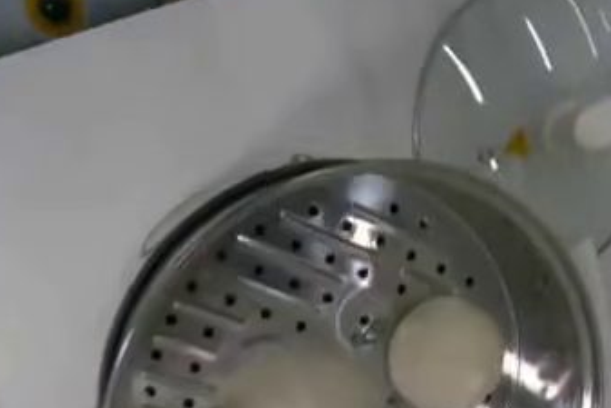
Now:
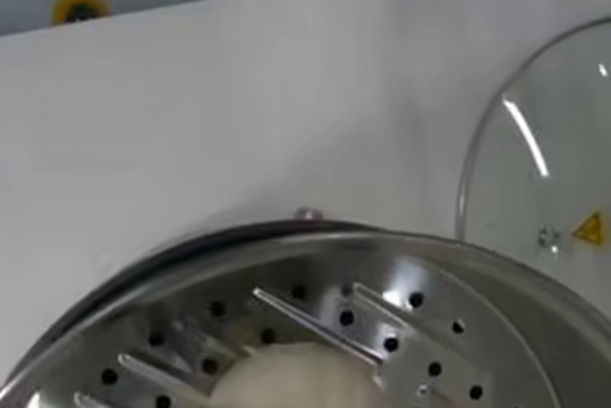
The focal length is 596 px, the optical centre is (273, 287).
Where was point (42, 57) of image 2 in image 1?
[76, 56]
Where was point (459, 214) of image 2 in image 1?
[415, 144]
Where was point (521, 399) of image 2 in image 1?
[472, 271]
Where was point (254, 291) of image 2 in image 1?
[281, 215]
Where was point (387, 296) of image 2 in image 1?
[373, 208]
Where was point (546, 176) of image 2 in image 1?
[482, 103]
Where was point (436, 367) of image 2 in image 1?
[411, 254]
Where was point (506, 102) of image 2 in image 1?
[445, 47]
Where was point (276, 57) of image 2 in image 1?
[258, 34]
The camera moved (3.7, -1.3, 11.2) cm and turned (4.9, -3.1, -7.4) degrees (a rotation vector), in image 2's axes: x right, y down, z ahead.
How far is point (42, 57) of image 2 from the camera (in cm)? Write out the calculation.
Match in image 1: (76, 56)
Lens distortion: small
Corrected for the turn = (76, 56) rotated by (-4.9, 3.1, 7.4) degrees = (143, 96)
Parallax in x = 143 - 42 = 101 px
Pixels from centre = 143 - 273 = -130 px
Depth = (focal length * move right - pixels from centre * move ahead) / parallax = (596 * 3.7 - (-130) * 11.2) / 101 = (2205.2 - (-1456)) / 101 = 3661.2 / 101 = 36.2 cm
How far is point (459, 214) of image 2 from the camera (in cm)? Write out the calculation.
Match in image 1: (415, 144)
Lens distortion: small
Corrected for the turn = (415, 144) rotated by (-4.9, 3.1, 7.4) degrees = (461, 216)
Parallax in x = 461 - 459 = 2 px, too small to triangulate
Depth by eye: about 43.1 cm
